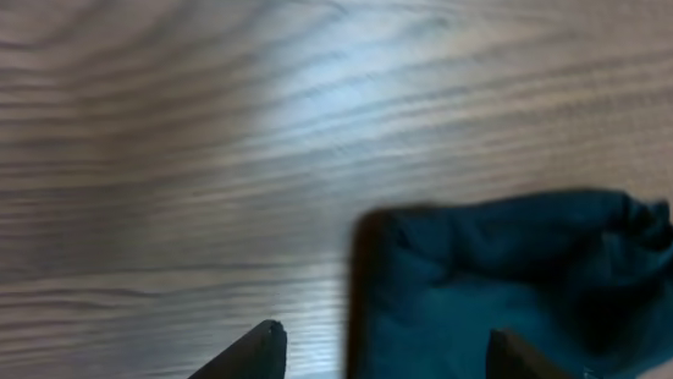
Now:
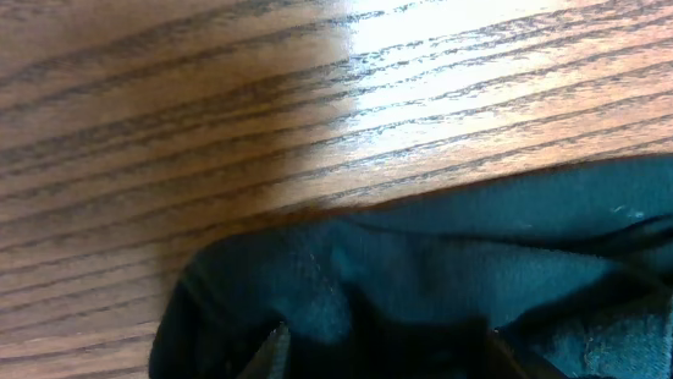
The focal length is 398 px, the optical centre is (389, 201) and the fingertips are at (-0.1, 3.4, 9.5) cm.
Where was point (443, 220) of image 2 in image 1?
[492, 214]
